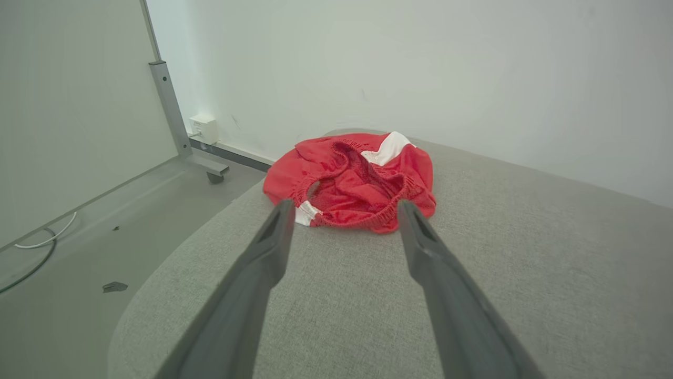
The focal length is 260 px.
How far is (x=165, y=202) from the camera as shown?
84.1 cm

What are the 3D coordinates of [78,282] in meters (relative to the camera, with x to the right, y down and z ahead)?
(-0.637, 0.203, 0.585)

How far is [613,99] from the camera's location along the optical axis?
455 millimetres

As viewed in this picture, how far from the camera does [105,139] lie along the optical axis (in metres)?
0.681

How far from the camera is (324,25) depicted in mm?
605

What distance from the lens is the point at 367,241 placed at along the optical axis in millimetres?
256

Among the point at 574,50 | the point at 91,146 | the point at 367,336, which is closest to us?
the point at 367,336

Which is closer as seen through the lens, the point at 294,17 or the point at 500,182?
the point at 500,182

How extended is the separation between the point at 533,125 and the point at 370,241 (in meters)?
0.517

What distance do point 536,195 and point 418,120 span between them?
36.1cm

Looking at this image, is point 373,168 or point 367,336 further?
point 373,168

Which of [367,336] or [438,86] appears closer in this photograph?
[367,336]

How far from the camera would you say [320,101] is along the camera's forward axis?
0.711m

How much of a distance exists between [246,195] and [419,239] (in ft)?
0.978

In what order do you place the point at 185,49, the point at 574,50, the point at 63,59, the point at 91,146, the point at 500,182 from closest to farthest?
the point at 500,182, the point at 574,50, the point at 63,59, the point at 91,146, the point at 185,49

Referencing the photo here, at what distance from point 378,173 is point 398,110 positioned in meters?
0.409

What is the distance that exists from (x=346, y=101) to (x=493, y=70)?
342 millimetres

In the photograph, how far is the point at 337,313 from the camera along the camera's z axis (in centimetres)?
20.3

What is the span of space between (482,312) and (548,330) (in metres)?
0.197

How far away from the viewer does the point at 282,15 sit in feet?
2.080

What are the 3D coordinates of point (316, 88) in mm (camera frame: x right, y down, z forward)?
(-61, -308, 695)

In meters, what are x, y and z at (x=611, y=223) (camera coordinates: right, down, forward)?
(0.325, 0.028, 0.288)

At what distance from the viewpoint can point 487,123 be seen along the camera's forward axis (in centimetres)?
56.8
